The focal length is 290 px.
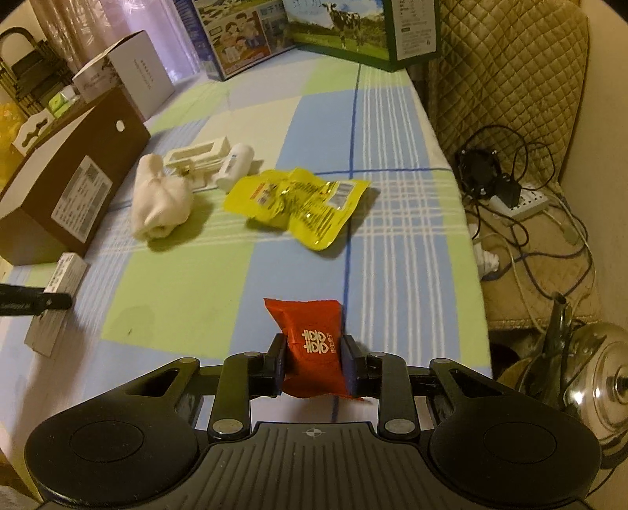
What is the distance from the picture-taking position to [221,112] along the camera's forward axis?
1.278 feet

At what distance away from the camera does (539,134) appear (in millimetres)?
491

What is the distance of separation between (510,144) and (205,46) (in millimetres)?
699

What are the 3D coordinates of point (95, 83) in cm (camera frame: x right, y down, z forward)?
(-43.3, -37.5, 36.9)

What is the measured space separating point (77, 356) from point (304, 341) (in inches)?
10.06

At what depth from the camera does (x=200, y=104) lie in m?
0.433

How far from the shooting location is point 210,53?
1.364ft

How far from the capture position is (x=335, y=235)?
0.208m

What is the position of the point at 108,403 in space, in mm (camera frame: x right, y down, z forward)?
(-51, 33, 55)

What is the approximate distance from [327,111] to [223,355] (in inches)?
11.65

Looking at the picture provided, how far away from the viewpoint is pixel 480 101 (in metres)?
0.481

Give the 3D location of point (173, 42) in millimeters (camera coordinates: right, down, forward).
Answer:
(-766, -1248, 1097)

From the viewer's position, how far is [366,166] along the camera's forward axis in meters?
0.257

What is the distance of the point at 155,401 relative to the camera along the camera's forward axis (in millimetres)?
61

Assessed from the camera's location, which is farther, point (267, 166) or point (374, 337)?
point (267, 166)

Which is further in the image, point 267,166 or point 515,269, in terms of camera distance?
point 515,269

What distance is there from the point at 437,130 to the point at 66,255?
28.01 inches

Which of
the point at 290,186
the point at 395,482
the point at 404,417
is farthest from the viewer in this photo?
the point at 290,186

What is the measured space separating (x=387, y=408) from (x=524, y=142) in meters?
0.749

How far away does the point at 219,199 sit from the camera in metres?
0.279

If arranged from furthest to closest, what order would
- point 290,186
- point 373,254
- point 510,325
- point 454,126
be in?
point 454,126
point 510,325
point 290,186
point 373,254

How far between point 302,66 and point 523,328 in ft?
2.049
